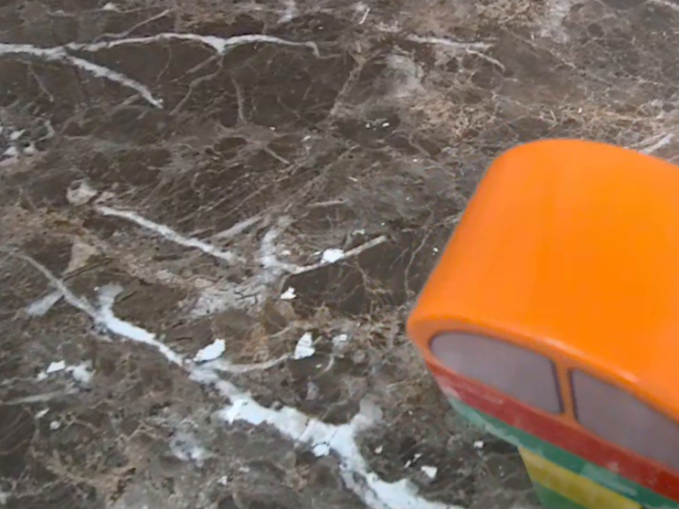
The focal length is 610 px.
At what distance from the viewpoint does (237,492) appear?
0.818 ft

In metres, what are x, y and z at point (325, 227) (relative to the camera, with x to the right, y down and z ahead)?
(-0.003, -0.012, 0.292)

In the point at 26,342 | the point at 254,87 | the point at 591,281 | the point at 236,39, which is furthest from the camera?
the point at 236,39

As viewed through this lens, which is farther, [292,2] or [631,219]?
[292,2]

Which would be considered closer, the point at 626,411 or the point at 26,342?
the point at 626,411

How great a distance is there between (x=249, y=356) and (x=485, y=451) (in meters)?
0.104

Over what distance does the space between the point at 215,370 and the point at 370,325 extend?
0.063 meters

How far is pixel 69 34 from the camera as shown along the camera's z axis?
42.2cm

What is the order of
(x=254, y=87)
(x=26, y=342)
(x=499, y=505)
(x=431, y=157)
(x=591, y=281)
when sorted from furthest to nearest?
(x=254, y=87), (x=26, y=342), (x=431, y=157), (x=499, y=505), (x=591, y=281)

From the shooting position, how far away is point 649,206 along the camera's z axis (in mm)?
80

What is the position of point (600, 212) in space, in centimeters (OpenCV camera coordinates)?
(3.7, -0.5, 8.2)

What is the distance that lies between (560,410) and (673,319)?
0.026 meters

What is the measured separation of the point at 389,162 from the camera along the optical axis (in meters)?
0.297

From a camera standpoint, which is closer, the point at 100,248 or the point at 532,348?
the point at 532,348

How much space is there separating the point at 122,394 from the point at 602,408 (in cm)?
23.7

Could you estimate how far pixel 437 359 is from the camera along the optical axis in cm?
10.8

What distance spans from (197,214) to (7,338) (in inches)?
3.45

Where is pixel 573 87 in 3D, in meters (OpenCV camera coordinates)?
(0.114, -0.077, 0.282)

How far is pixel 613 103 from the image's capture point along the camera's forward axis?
0.269 metres

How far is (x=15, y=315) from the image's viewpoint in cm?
32.6

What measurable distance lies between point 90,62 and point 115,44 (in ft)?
0.053

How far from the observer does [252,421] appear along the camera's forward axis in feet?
0.853

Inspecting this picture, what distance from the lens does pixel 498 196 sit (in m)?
0.096
